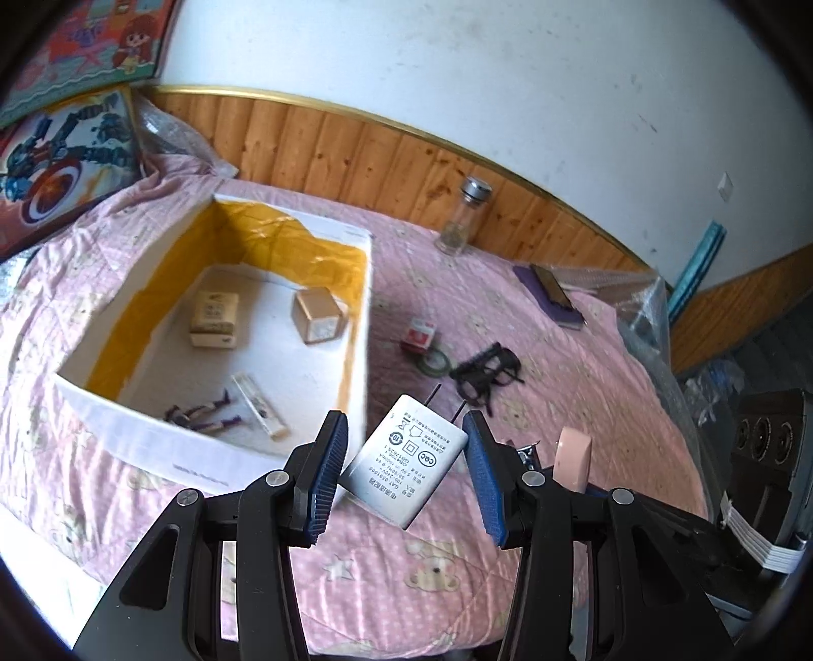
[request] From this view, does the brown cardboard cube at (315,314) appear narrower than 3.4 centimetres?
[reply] no
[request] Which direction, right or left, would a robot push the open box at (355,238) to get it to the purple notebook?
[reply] right
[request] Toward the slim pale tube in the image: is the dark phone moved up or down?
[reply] down
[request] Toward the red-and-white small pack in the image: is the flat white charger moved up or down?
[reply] up
